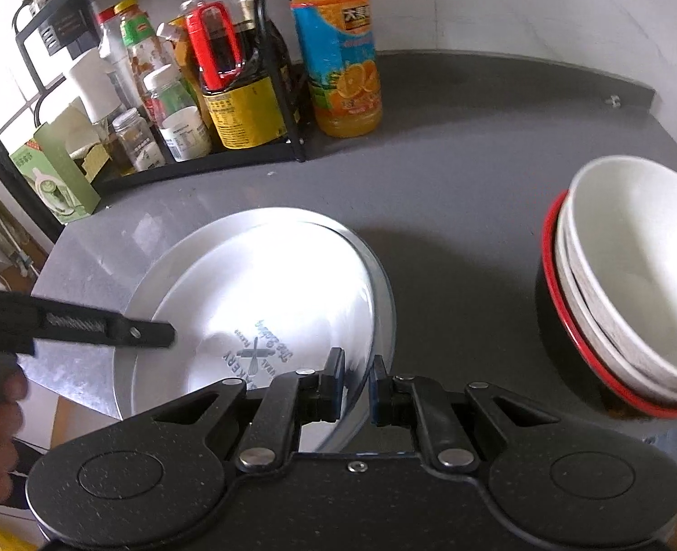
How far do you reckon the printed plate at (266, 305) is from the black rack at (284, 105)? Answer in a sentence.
It comes to 220 mm.
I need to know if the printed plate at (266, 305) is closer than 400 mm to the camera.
Yes
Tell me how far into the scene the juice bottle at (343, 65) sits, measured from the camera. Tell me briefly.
About 303 mm from the camera.
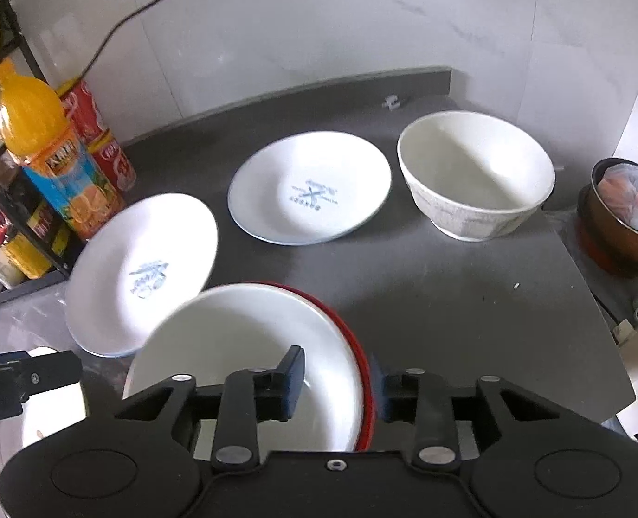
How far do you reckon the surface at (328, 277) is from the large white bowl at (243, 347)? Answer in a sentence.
It comes to 136 mm.
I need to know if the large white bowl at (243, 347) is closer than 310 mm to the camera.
Yes
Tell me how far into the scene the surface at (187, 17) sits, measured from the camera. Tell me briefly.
About 360 mm from the camera.
